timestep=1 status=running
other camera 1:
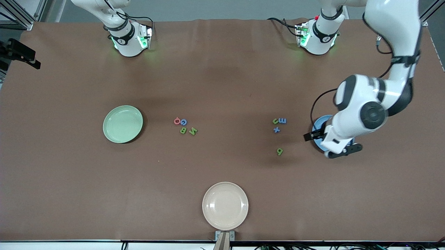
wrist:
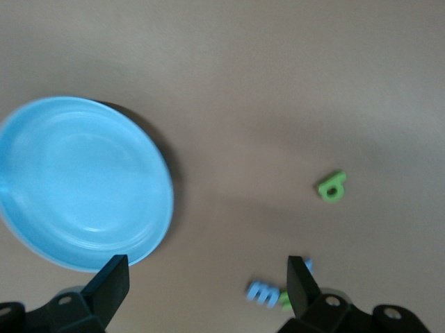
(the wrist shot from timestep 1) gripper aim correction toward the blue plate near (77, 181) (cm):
16 to the left, 4 up
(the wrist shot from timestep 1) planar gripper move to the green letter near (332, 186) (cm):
12 to the right, 3 up
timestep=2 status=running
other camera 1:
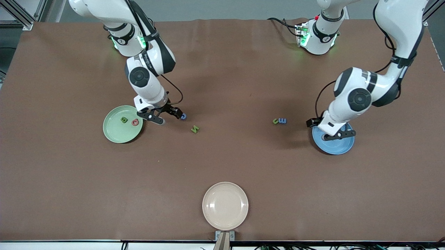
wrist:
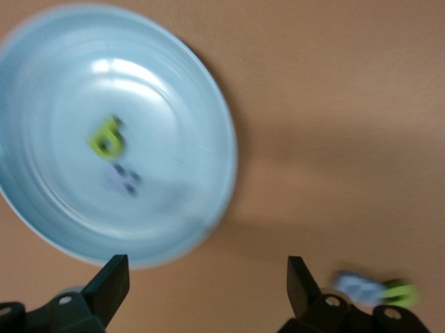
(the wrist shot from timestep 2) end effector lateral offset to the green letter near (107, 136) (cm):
8 to the left
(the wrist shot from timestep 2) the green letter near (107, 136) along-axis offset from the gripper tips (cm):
5
